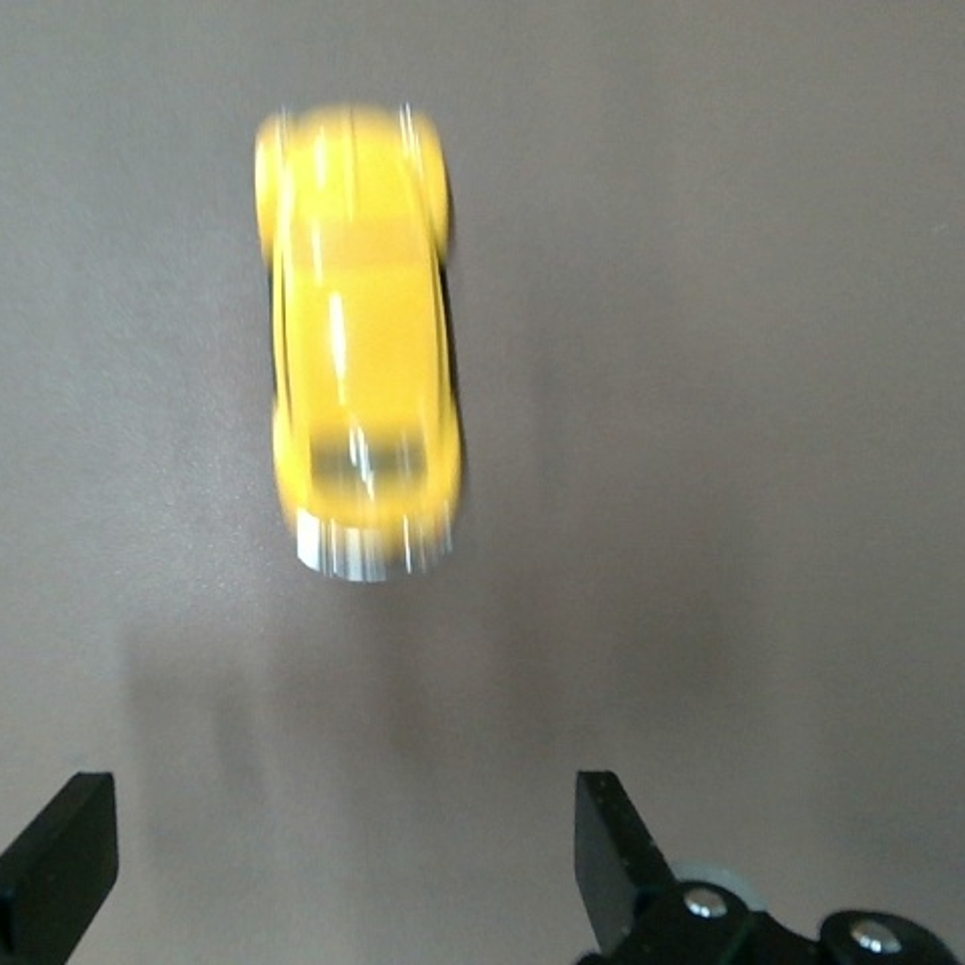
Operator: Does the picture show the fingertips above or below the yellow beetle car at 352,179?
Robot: below
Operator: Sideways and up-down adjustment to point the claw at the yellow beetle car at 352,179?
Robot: right 0.0in, up 5.2in
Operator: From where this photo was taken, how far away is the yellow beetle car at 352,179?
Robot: ~7.0in
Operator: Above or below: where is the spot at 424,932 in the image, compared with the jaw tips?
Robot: below
